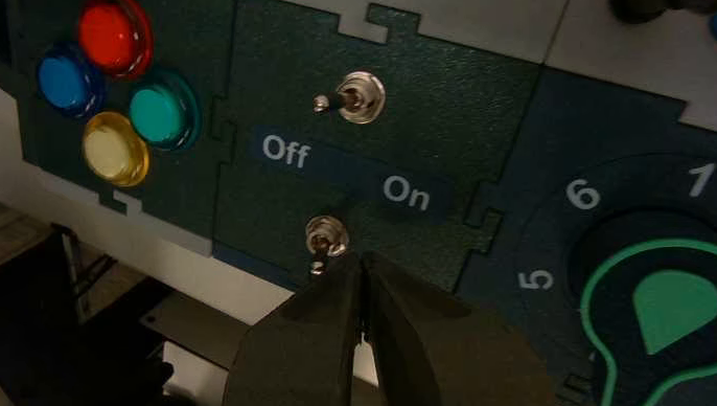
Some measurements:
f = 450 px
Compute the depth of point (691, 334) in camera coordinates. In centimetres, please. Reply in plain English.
In camera coordinates, point (691, 334) has a depth of 12.2 centimetres.
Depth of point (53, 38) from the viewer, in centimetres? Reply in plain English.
Along the camera's viewing axis, point (53, 38) is 17.0 centimetres out.
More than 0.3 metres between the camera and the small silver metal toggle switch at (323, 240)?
No.
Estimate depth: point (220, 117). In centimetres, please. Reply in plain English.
Point (220, 117) sits 16.3 centimetres from the camera.
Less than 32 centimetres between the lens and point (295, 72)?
Yes.
